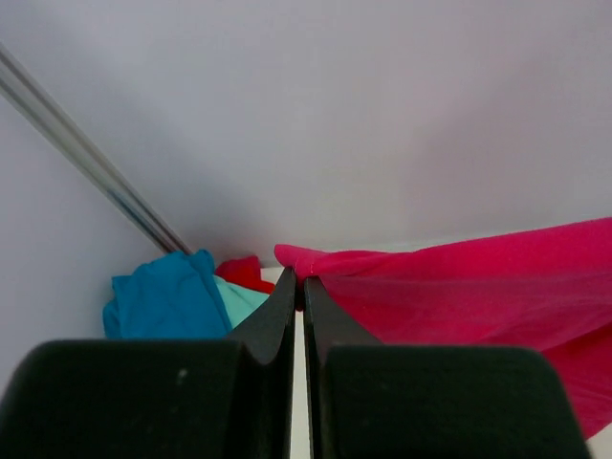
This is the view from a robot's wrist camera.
Prompt: Pixel (299, 205) is it farther from camera than pixel (200, 109)? Reply YES or NO.
Response: YES

Prompt: what is distance between pixel (187, 170) and pixel (200, 109)
(Unit: millimetres) Tell me briefly.
Response: Taking depth into account, pixel (187, 170) and pixel (200, 109) are 117 millimetres apart.

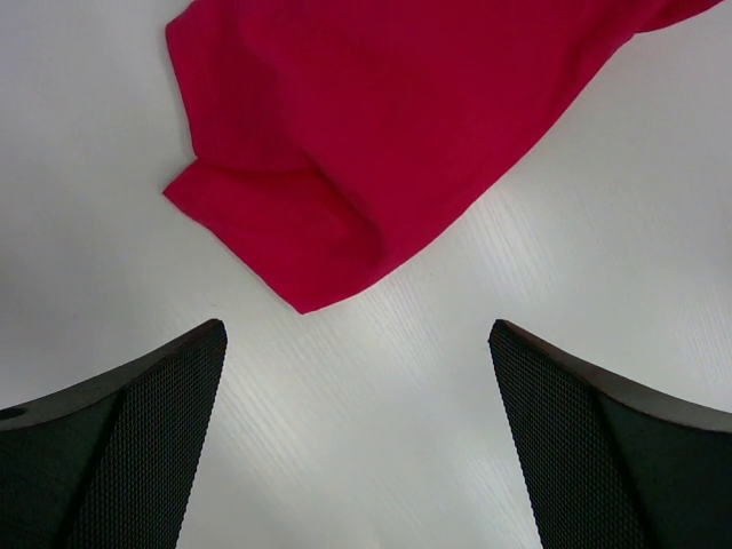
Prompt: Pixel (370, 178) is it farther from camera than pixel (543, 309)? Reply YES or NO.
Response: NO

Prompt: what is distance between pixel (370, 178) and pixel (652, 315)
(Unit: millimetres) Tell me briefly.
Response: Taking depth into account, pixel (370, 178) and pixel (652, 315) are 278 millimetres apart.

